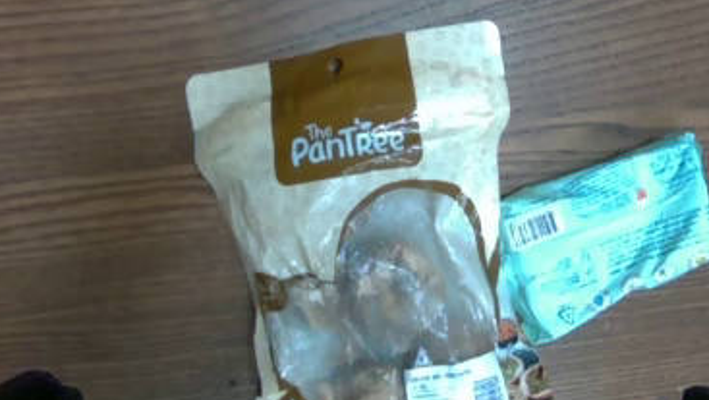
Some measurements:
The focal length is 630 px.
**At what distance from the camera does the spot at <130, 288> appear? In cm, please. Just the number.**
32.3

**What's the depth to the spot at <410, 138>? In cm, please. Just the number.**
29.0

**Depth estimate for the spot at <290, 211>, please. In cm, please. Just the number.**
29.3

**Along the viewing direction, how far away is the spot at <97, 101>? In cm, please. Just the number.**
31.4

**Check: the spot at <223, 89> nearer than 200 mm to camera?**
No

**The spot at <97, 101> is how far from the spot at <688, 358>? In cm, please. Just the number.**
34.9

